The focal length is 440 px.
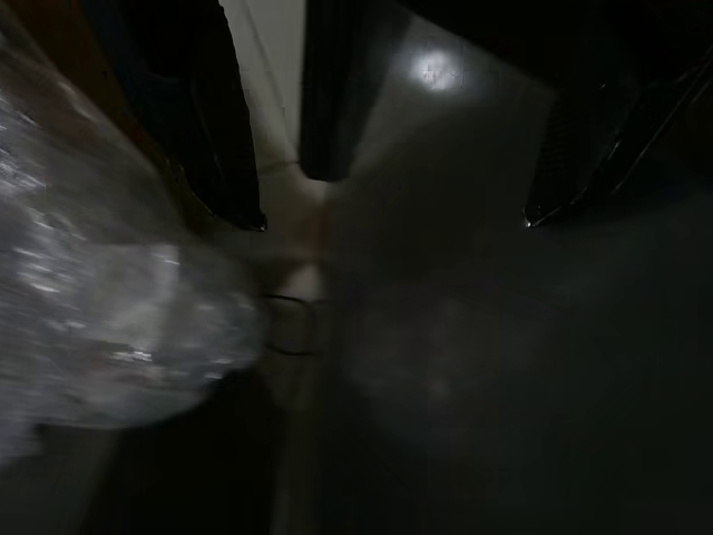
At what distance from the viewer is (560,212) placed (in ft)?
0.32

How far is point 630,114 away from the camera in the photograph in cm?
8.3

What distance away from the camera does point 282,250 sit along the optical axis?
0.89 metres

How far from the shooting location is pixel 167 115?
7.2 centimetres

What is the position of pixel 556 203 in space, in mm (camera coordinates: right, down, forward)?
(43, -16, 95)

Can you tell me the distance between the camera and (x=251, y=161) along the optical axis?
3.57 inches

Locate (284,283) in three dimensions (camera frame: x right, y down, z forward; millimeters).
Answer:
(-140, 8, 868)

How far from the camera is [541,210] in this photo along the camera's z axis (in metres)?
0.10

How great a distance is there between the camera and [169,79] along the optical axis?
0.08 m

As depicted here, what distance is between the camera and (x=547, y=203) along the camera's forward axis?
0.318 ft

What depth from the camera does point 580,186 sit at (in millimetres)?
85
